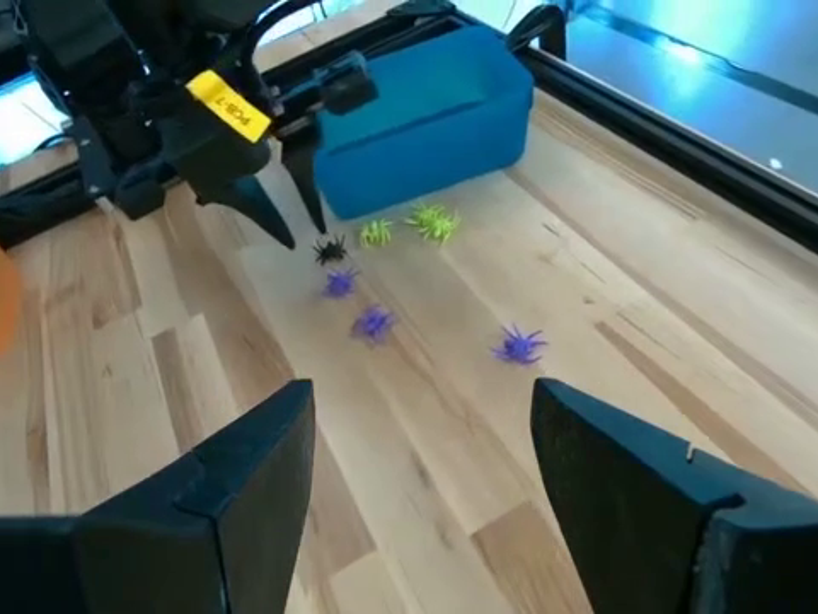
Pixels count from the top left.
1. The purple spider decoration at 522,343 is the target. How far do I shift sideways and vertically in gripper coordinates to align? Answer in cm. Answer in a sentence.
In the gripper's own frame, pointing the fingers straight at the purple spider decoration at 522,343 calls for a shift of 8 cm to the right and 9 cm down.
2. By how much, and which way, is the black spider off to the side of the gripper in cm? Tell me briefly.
From here, 5 cm to the left.
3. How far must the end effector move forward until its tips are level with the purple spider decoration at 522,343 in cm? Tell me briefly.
22 cm in the pointing direction.
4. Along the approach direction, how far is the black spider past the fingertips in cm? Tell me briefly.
33 cm from the fingertips.
